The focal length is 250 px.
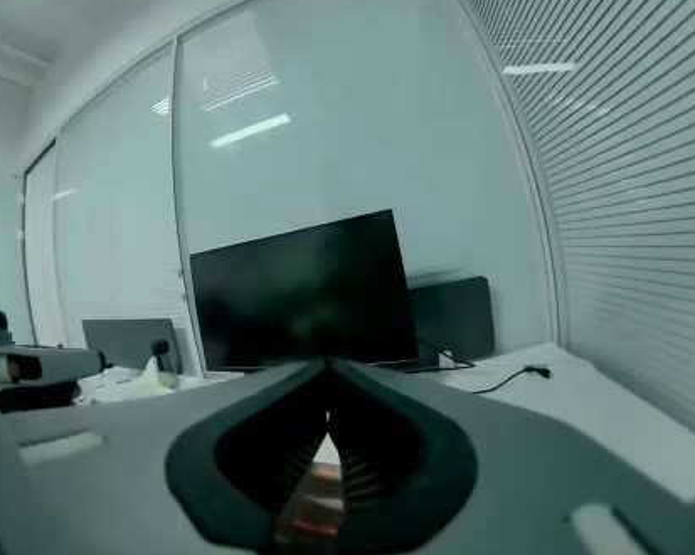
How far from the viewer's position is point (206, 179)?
34.81 inches

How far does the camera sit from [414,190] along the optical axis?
756 millimetres

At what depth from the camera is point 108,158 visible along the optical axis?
38.74 inches

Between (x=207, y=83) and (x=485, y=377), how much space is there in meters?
1.520

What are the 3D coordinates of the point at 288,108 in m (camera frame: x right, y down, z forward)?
(-0.214, -0.615, 0.790)

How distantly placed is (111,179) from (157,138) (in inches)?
15.85

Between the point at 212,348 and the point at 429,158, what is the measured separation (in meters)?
0.928

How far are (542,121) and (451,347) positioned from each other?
2.450ft

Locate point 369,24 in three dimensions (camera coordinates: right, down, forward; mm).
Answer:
(96, -957, 690)

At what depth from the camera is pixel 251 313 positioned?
28.11 inches

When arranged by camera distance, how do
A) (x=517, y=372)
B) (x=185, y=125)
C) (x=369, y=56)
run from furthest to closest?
(x=185, y=125), (x=369, y=56), (x=517, y=372)

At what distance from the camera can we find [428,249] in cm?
77.3

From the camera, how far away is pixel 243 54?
79.2 centimetres

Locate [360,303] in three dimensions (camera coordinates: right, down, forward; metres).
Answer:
(0.033, 0.065, 0.633)

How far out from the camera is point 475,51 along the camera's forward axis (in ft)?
2.110

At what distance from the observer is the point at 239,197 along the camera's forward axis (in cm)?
86.6

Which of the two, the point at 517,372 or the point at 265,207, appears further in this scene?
the point at 265,207

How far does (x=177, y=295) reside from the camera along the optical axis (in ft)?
3.159

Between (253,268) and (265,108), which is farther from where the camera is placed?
(265,108)

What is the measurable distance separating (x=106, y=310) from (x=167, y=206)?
758 millimetres

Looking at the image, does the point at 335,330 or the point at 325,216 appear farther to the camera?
the point at 325,216

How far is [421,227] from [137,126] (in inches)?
57.34

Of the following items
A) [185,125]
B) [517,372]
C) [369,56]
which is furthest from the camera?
[185,125]
